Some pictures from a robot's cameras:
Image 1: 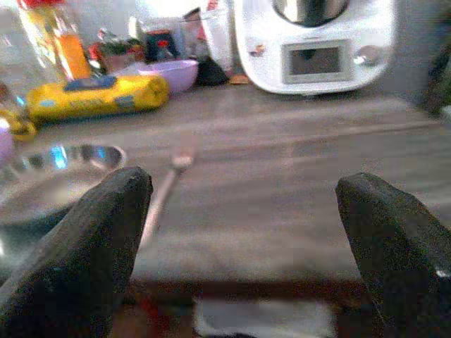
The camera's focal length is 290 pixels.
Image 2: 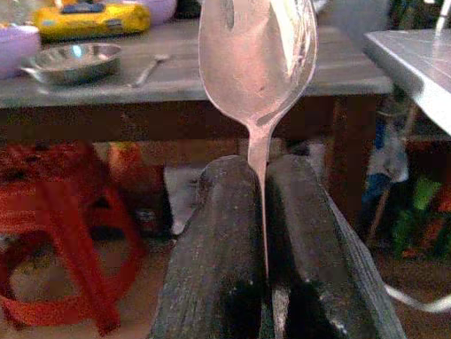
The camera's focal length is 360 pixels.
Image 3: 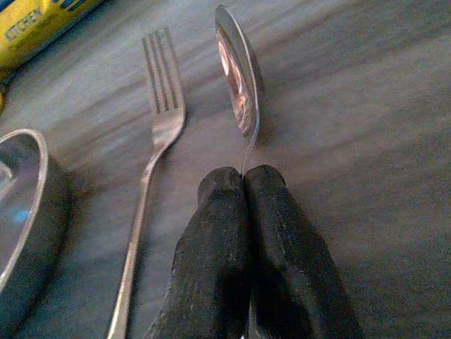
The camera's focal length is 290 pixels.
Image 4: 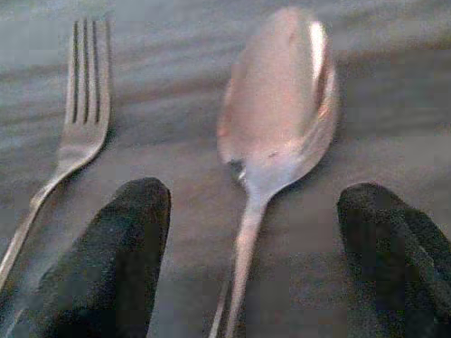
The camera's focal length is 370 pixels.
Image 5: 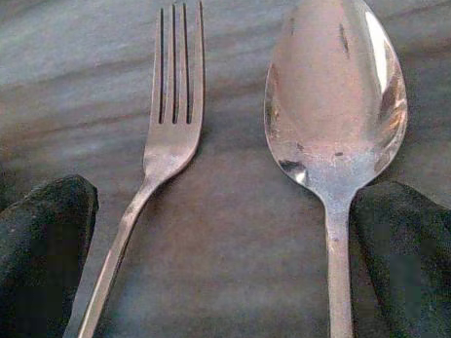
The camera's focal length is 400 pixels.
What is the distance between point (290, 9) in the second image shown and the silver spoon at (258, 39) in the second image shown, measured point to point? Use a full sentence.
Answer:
Between point (290, 9) in the second image shown and the silver spoon at (258, 39) in the second image shown, the distance is 1.4 centimetres.
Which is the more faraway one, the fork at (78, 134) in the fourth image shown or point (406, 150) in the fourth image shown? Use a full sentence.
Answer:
Of the fork at (78, 134) in the fourth image shown and point (406, 150) in the fourth image shown, the one sitting further away is the fork at (78, 134) in the fourth image shown.
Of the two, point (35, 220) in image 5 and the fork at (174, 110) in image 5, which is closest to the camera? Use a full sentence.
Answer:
Checking point (35, 220) in image 5 against the fork at (174, 110) in image 5, the one with less depth is point (35, 220) in image 5.
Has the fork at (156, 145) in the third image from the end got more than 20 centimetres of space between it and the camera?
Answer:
No.
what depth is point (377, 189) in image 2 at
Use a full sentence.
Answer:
Judging by eye, point (377, 189) in image 2 is 81.1 centimetres from the camera.
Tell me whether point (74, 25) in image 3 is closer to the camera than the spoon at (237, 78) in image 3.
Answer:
No.
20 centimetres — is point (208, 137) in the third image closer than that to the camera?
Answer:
Yes.
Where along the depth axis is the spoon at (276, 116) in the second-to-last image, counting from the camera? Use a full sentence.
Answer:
Judging by eye, the spoon at (276, 116) in the second-to-last image is 11.7 centimetres from the camera.
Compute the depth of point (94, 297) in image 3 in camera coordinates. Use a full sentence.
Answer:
The distance between the lens and point (94, 297) in image 3 is 11.7 centimetres.
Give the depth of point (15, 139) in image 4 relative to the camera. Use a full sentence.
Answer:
The estimated depth of point (15, 139) in image 4 from the camera is 16.1 centimetres.
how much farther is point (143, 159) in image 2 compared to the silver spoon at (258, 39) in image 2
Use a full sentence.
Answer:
Behind the silver spoon at (258, 39) in image 2, at a greater camera distance, sits point (143, 159) in image 2, by 95.4 centimetres.
